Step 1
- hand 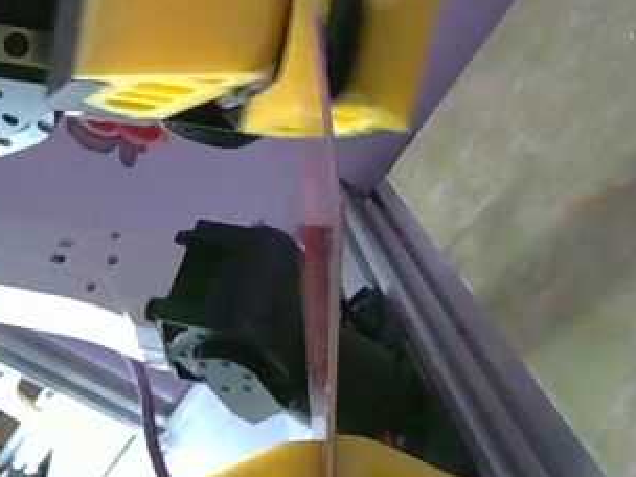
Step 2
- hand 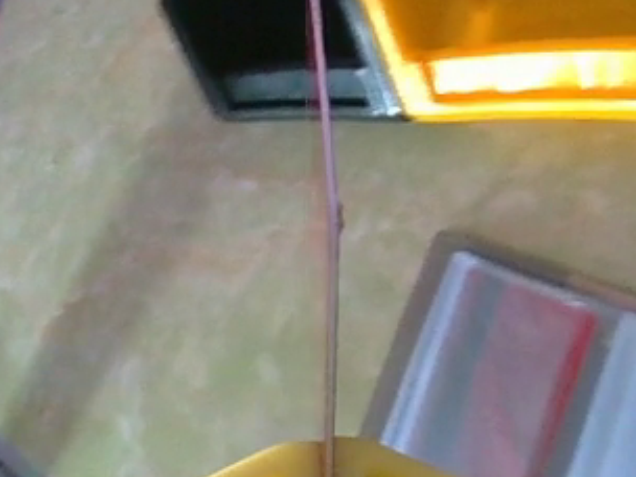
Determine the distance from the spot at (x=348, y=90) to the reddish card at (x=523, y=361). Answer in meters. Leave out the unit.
0.127
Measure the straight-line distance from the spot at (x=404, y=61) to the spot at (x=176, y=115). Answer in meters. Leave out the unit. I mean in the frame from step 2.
0.214
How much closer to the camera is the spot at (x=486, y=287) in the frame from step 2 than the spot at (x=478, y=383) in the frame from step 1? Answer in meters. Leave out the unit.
0.137
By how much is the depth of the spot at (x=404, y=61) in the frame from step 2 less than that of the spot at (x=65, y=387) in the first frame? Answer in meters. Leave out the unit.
0.516
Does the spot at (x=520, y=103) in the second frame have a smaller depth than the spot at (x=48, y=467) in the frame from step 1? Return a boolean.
True
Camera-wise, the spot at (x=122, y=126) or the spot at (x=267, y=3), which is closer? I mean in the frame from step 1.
spot at (x=267, y=3)
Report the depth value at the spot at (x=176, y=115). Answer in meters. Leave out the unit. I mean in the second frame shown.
0.479
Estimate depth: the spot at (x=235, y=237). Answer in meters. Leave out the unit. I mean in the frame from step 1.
0.442
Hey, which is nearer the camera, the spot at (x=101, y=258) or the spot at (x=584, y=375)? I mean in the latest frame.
spot at (x=584, y=375)
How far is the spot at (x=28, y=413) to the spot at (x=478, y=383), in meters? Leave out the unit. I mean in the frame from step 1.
0.924
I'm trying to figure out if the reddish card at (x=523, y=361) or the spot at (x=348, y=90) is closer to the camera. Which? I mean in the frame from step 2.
reddish card at (x=523, y=361)
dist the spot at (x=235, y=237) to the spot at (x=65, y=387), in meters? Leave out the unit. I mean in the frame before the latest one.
0.451
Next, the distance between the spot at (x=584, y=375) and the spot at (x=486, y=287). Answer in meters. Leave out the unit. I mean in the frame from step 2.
0.049
